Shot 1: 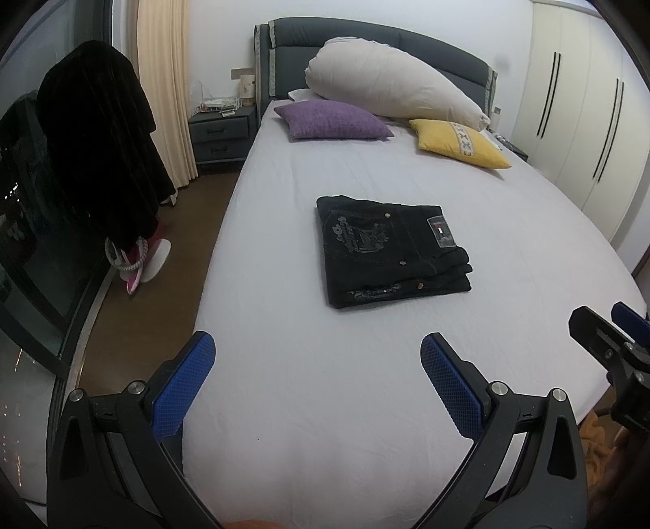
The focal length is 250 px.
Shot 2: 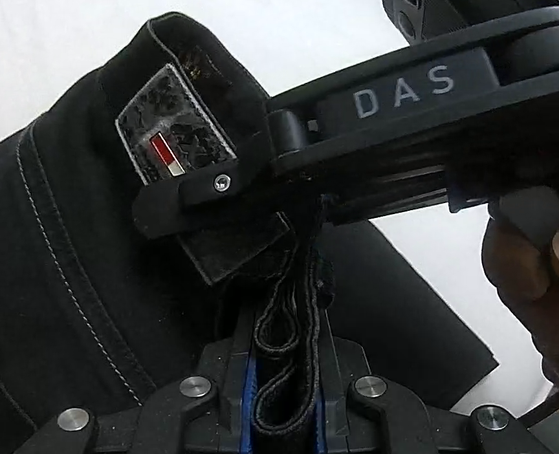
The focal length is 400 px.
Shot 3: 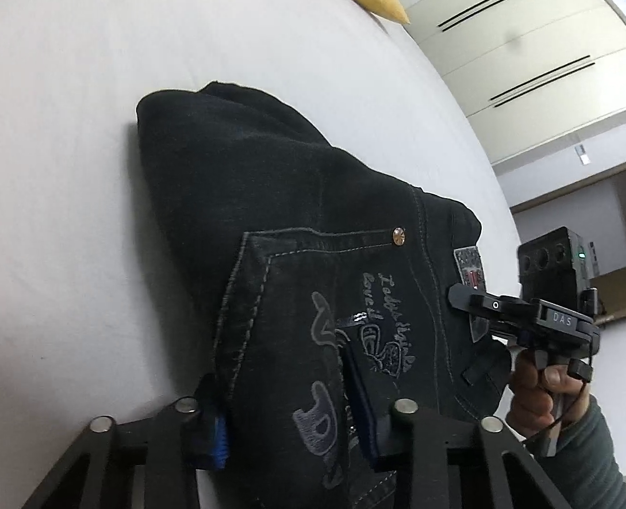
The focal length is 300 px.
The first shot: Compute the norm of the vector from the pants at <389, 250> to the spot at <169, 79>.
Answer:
Roughly 1.843 meters.
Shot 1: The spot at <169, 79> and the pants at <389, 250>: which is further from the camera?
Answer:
The spot at <169, 79>.
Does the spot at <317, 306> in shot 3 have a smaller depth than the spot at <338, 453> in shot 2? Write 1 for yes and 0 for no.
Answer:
0
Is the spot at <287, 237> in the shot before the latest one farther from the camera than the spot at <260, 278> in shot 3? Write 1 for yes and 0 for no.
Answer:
1
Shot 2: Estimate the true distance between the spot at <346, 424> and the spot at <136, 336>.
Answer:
Roughly 0.081 meters.
